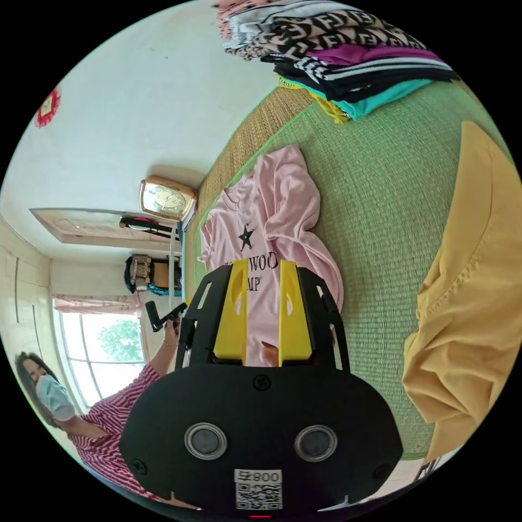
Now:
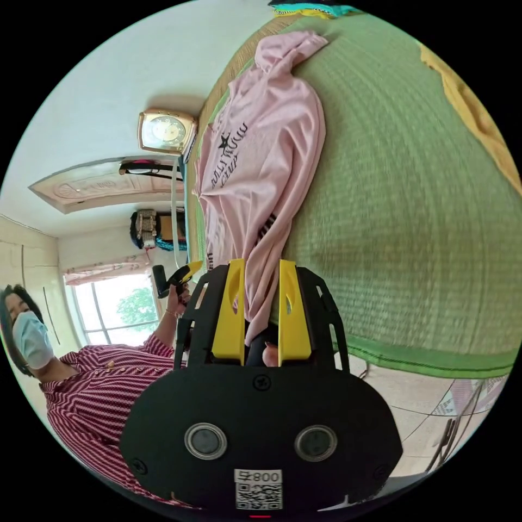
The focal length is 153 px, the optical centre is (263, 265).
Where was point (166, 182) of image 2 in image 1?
[164, 238]
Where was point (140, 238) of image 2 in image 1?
[133, 283]
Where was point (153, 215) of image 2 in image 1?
[148, 261]
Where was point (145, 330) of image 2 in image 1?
[131, 370]
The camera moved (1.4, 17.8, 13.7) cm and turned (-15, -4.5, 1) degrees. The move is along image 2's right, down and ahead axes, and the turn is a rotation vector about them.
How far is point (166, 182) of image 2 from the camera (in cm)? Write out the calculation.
Same point in image 1: (164, 238)
Lens distortion: too large to triangulate
Depth by eye ≈ 126.1 cm
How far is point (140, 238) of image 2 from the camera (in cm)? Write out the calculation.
Same point in image 1: (133, 283)
Lens distortion: too large to triangulate
Depth by eye ≈ 155.6 cm
